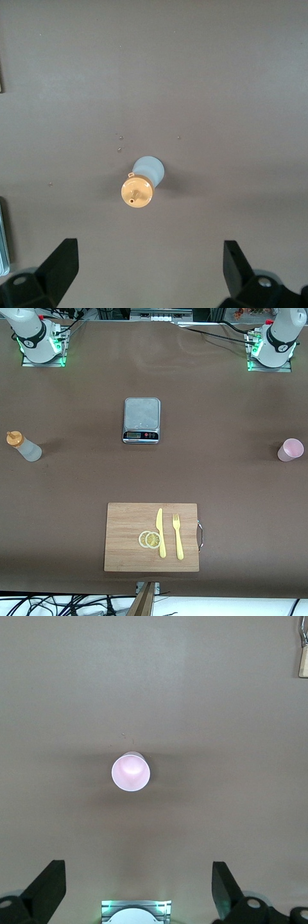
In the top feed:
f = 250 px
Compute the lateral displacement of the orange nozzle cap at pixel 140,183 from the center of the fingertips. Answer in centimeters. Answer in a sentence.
The TCP must translate sideways to align with the orange nozzle cap at pixel 140,183, by 3.3 cm to the left.

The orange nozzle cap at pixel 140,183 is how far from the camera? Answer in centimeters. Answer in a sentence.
Along the camera's viewing axis, the orange nozzle cap at pixel 140,183 is 41.1 cm out.

